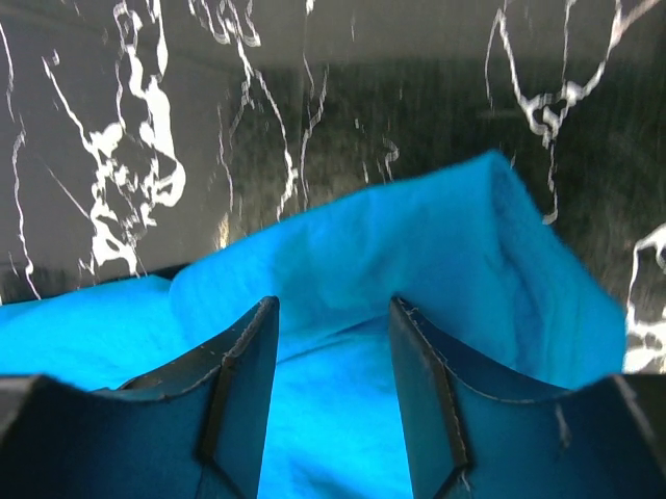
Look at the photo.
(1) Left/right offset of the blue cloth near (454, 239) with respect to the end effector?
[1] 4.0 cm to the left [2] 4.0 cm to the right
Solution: 2
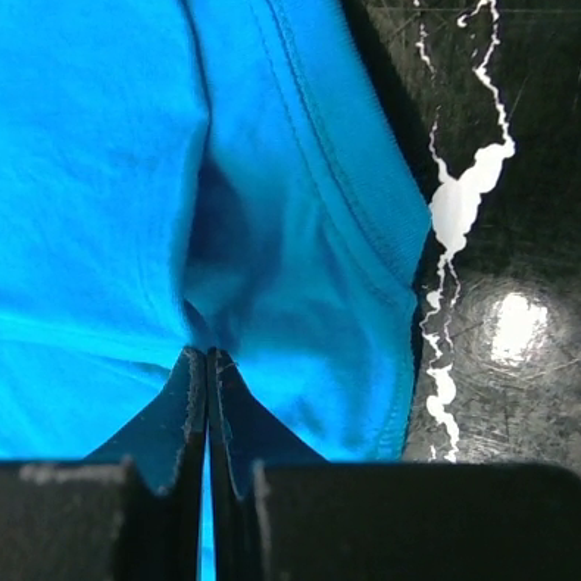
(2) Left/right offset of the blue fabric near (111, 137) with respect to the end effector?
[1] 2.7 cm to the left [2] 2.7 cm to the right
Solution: 1
